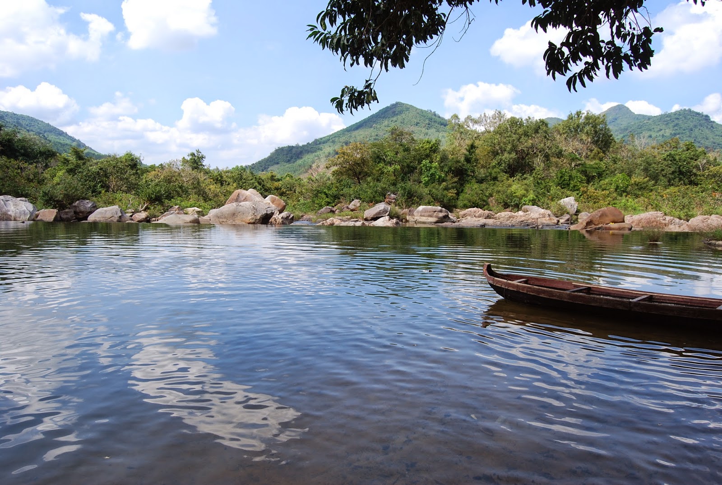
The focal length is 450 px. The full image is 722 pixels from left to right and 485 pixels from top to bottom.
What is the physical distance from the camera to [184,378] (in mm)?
4977

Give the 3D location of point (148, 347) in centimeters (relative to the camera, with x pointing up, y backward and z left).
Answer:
(-139, -596, 282)

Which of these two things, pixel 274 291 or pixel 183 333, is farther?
pixel 274 291

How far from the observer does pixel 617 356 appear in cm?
603

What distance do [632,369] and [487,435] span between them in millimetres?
2879

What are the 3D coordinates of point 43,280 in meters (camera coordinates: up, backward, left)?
(-0.89, -10.55, 7.47)

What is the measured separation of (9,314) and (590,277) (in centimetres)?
1309

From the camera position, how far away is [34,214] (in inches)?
1606

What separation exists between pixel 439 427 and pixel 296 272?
9.16 metres

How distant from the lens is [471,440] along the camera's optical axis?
3.75 metres

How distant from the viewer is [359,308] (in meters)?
8.45

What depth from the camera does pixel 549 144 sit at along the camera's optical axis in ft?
191

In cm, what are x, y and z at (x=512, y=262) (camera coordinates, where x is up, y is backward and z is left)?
(-68, -1559, -526)

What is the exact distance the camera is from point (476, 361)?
18.7 ft

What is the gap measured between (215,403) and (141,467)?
109cm

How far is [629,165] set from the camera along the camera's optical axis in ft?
178

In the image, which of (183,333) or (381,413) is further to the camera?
(183,333)

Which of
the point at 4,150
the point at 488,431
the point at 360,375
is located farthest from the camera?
the point at 4,150

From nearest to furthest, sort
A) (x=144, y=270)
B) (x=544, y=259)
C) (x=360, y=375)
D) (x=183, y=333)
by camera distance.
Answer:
1. (x=360, y=375)
2. (x=183, y=333)
3. (x=144, y=270)
4. (x=544, y=259)

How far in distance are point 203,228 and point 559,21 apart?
34177mm

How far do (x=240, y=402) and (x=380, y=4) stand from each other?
14.4 ft

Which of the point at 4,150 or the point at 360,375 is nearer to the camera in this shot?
the point at 360,375

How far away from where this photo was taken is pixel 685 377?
5312 mm
